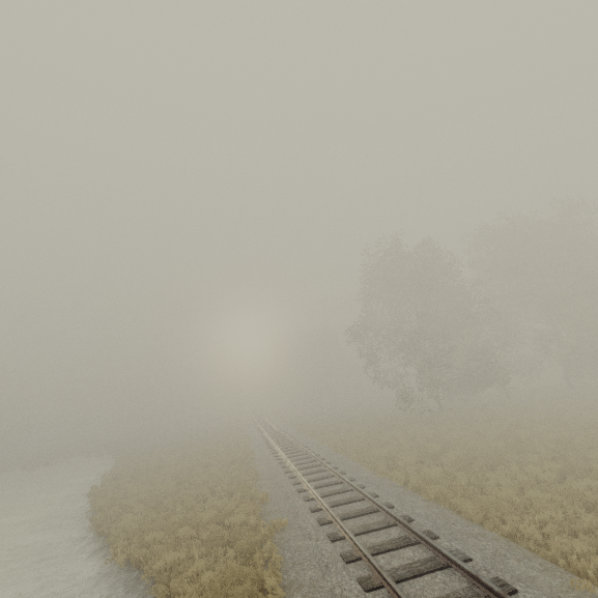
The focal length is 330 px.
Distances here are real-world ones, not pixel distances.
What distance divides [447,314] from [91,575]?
3131 centimetres

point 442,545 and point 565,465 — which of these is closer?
point 442,545

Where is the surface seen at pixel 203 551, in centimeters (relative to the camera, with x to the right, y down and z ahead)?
(-302, 802, 1044)

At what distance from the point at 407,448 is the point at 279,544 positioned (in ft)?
40.5

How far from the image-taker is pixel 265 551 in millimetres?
9336

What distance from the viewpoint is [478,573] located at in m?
6.44

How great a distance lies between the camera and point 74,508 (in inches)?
779

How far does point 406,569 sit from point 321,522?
3620 mm

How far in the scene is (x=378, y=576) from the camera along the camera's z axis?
707 cm

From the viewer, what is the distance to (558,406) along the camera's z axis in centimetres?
2597

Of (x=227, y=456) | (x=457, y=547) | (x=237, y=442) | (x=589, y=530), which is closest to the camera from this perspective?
(x=457, y=547)

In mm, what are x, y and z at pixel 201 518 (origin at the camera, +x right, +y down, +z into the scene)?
(-3749, 8463, 12677)

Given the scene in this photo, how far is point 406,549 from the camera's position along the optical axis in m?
8.12

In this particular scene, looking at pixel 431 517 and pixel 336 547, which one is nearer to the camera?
pixel 336 547

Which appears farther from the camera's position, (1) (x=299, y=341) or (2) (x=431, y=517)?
(1) (x=299, y=341)

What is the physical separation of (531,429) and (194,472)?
20492 mm

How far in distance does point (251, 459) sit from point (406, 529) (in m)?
15.6

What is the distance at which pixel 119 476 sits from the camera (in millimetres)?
23912

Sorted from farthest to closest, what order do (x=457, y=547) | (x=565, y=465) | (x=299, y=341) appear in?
(x=299, y=341), (x=565, y=465), (x=457, y=547)

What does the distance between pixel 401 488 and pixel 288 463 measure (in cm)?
762

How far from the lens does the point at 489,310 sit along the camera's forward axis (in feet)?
103
